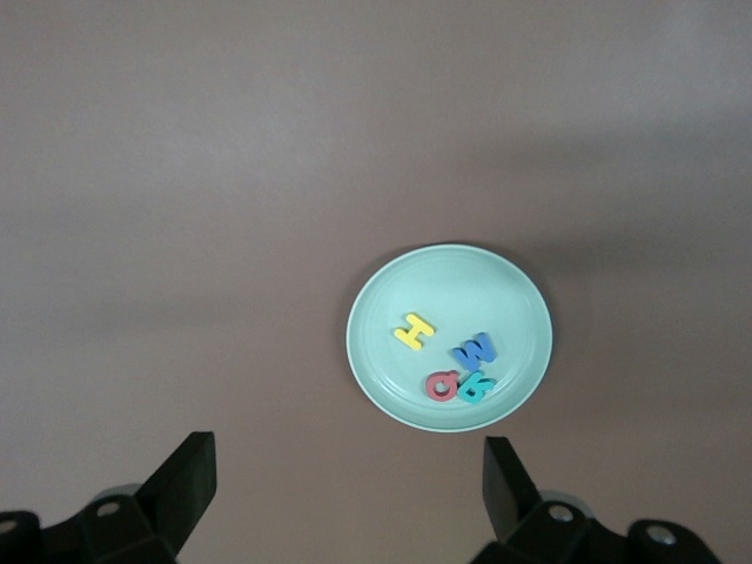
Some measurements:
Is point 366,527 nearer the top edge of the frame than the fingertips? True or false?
False.
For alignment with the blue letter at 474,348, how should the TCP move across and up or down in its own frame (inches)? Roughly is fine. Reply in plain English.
The alignment correction needed for the blue letter at 474,348 in the tool frame is 4 inches to the right and 1 inch down.
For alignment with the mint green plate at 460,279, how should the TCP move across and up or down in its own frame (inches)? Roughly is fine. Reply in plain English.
In its own frame, the gripper should go toward the mint green plate at 460,279 by 4 inches to the right and 2 inches up.
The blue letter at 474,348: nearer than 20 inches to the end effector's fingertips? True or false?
true
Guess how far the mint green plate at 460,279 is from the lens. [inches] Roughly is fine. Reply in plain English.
Measured from the camera, the mint green plate at 460,279 is 18 inches away.
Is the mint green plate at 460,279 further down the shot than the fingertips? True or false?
False.
